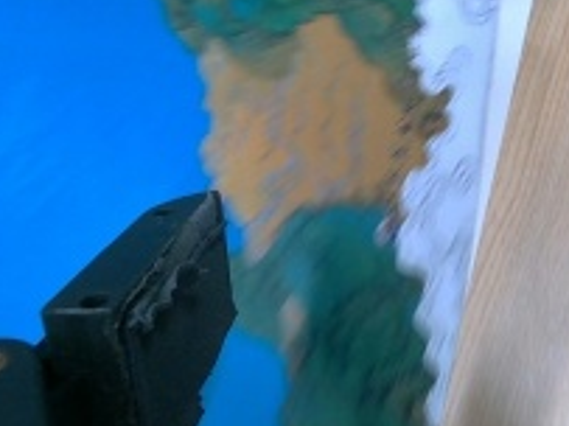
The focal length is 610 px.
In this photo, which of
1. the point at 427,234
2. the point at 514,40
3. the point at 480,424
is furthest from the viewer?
the point at 514,40

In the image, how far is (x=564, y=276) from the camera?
6.05 inches

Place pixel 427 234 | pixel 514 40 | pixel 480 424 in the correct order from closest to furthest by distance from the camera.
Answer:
1. pixel 480 424
2. pixel 427 234
3. pixel 514 40

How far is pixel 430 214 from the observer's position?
16.3cm

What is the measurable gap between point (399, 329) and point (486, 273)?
29 millimetres

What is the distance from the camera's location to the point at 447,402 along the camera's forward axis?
143 millimetres

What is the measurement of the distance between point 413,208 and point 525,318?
4.2 cm

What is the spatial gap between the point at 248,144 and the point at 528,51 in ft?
0.32

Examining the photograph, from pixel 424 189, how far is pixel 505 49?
0.06 metres

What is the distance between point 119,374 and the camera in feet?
0.24

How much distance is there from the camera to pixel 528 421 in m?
0.14

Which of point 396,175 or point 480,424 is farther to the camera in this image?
point 396,175

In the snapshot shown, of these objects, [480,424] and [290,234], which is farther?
[290,234]

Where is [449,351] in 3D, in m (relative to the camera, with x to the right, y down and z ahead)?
(0.042, 0.035, 0.148)

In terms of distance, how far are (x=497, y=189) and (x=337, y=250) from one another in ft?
0.17

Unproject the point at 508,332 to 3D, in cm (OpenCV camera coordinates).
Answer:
(5.8, 3.1, 14.9)

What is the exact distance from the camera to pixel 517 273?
156 mm

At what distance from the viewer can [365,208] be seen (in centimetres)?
16.6

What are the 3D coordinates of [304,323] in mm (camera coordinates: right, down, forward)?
(5, 28, 155)

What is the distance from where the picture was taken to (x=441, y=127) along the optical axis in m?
0.17

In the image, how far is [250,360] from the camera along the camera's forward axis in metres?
0.15

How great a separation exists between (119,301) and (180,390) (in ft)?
0.06
